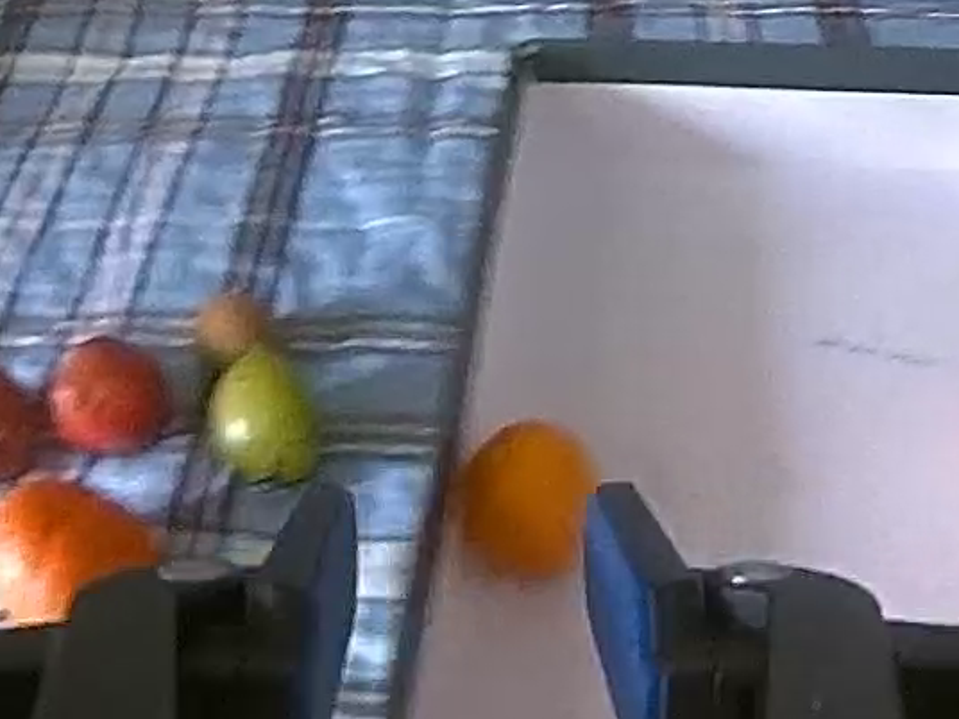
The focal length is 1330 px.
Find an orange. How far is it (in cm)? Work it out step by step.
Location: (528, 483)
Edges: (502, 575), (543, 423)
Apparent size = √((543 - 502)² + (575 - 423)²) = 157 px
Actual size ≈ 3.4 cm
Distance from the camera = focal length × actual size / apparent size = 1330 × 3.4 / 157 = 28.8 cm
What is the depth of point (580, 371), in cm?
33.6
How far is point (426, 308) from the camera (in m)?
0.363
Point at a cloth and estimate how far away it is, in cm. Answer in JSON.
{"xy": [110, 95], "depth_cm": 46.7}
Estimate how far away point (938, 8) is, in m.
0.476
